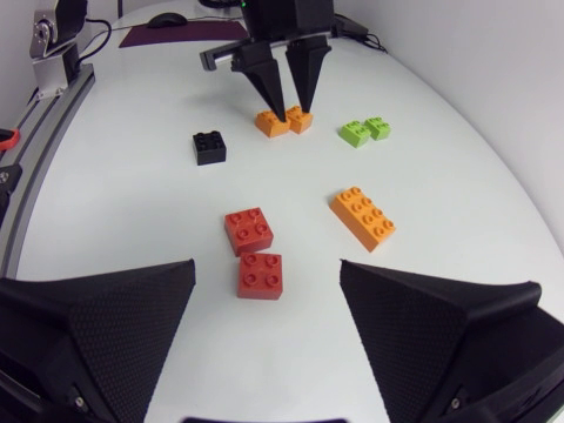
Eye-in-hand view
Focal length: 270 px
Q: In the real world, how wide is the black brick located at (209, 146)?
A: I'd put it at 31 mm.
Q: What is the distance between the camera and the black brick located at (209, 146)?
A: The black brick located at (209, 146) sits about 272 mm away.
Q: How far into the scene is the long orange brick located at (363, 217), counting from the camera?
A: 243 mm.
